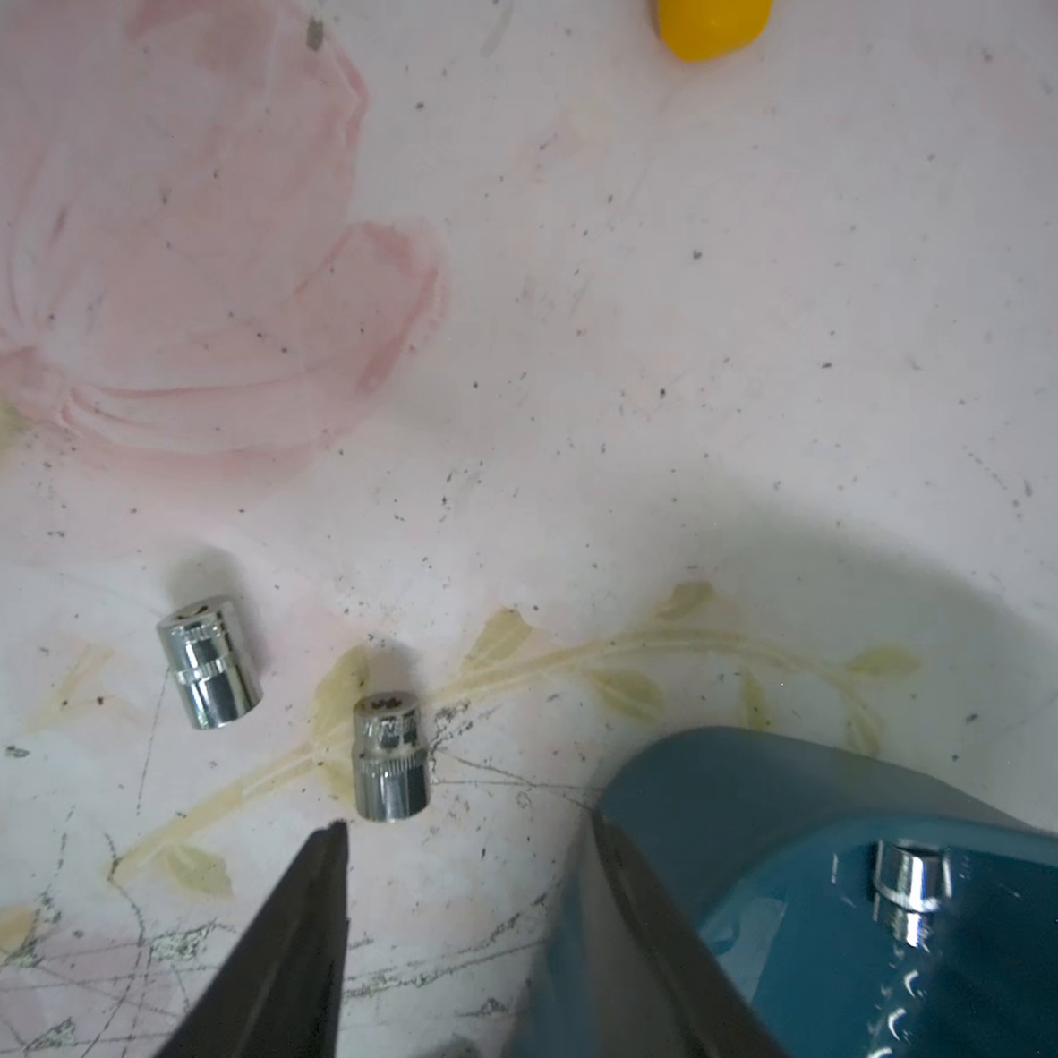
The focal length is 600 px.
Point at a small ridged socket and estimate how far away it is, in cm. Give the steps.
Location: (393, 780)
Edge pixels: (352, 758), (426, 755)
Apparent size = sqrt((426 - 352)^2 + (758 - 755)^2) = 74 px
True size ≈ 1.9 cm
Distance = focal length * true size / apparent size = 600 * 1.9 / 74 = 15.4 cm
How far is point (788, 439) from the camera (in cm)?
17.9
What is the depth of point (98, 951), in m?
0.163
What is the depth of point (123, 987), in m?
0.165
